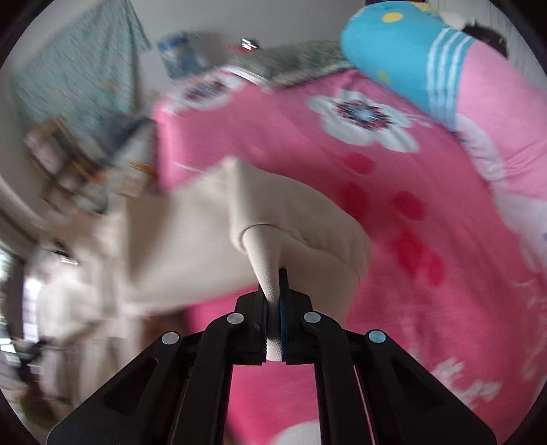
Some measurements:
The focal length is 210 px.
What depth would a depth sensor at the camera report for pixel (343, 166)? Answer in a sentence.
Pixel (343, 166) is at a depth of 274 millimetres.
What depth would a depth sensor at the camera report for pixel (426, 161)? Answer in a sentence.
Pixel (426, 161) is at a depth of 270 millimetres.
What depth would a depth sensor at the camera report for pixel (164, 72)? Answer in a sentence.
Pixel (164, 72) is at a depth of 1212 millimetres.
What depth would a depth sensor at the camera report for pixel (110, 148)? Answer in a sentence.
Pixel (110, 148) is at a depth of 1272 millimetres.
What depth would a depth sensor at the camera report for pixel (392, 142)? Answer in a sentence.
Pixel (392, 142) is at a depth of 302 millimetres.
